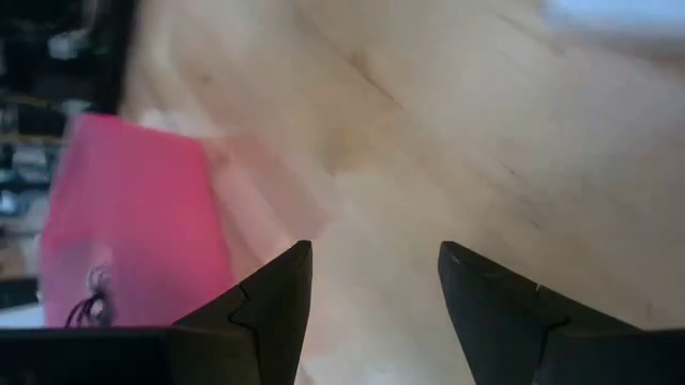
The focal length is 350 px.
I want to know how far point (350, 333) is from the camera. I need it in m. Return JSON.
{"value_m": 0.151}
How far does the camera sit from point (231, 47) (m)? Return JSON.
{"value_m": 0.206}
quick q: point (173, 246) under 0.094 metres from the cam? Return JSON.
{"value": false}
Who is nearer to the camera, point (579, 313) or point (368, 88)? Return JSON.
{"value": "point (579, 313)"}
